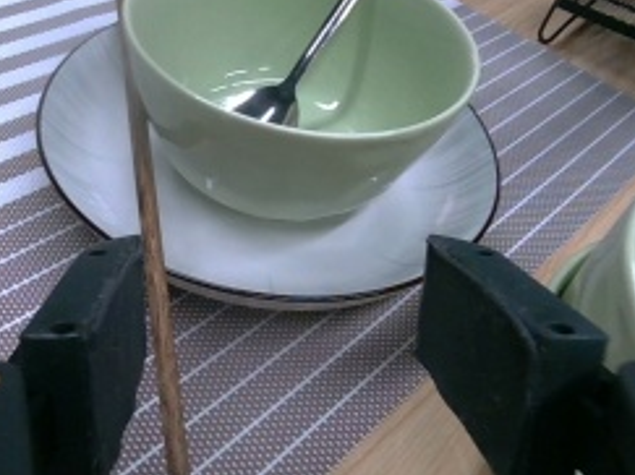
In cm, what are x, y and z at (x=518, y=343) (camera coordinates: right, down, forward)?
(2.5, 1.4, 7.7)

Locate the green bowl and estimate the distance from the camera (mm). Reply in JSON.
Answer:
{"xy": [301, 79], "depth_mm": 250}

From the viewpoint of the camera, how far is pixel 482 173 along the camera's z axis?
237mm

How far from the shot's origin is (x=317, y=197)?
187 mm

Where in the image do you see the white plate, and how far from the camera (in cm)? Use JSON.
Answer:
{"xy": [95, 147], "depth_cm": 22.0}

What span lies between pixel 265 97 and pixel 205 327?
0.09m

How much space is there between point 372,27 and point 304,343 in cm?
13.5

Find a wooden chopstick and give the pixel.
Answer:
[150,249]

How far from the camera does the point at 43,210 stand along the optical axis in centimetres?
20.8

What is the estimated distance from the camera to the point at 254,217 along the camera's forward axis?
0.22m

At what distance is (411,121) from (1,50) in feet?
0.66

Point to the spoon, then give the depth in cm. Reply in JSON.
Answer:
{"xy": [314, 45], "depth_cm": 23.2}

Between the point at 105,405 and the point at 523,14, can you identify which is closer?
the point at 105,405

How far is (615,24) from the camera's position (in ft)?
1.17

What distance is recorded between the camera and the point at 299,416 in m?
0.18

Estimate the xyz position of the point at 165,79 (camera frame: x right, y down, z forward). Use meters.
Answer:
(-0.044, -0.045, 0.159)

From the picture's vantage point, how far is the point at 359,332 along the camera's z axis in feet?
0.68

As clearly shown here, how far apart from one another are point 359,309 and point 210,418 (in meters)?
0.07

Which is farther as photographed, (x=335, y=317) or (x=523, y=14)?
(x=523, y=14)

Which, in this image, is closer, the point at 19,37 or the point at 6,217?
the point at 6,217

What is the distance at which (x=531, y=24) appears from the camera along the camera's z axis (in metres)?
0.40
